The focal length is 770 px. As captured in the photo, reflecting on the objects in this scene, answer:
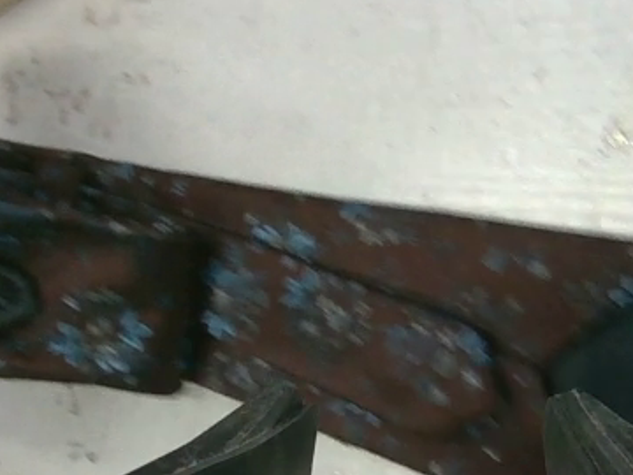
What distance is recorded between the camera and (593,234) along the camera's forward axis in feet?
0.640

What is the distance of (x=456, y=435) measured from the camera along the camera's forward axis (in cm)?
20.2

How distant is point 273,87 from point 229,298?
7.0cm

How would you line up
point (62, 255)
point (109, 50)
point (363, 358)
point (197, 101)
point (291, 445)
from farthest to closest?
point (109, 50) > point (197, 101) > point (62, 255) > point (363, 358) > point (291, 445)

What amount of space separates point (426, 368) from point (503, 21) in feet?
0.328

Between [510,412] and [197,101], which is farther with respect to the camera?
[197,101]

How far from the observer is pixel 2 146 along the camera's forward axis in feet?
0.875

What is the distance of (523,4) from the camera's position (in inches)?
8.40

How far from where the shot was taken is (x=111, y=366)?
24.6 centimetres

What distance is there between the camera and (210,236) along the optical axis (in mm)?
257

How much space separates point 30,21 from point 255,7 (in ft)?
0.365

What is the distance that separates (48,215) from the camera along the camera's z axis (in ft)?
0.791

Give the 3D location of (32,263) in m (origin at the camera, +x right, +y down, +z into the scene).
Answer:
(-0.082, 0.008, 0.240)

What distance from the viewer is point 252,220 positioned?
0.827 ft

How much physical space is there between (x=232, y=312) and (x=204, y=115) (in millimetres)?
71

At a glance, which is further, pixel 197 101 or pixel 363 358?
pixel 197 101

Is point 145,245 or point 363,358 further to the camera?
point 145,245

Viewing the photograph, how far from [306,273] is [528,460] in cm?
8.6

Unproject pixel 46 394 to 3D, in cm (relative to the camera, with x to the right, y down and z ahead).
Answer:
(-10.2, 6.1, 30.6)

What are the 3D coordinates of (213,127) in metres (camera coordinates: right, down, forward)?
(-0.033, -0.037, 0.272)

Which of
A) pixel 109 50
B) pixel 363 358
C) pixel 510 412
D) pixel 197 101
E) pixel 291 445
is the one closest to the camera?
pixel 291 445

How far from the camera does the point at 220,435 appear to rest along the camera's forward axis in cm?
11.4
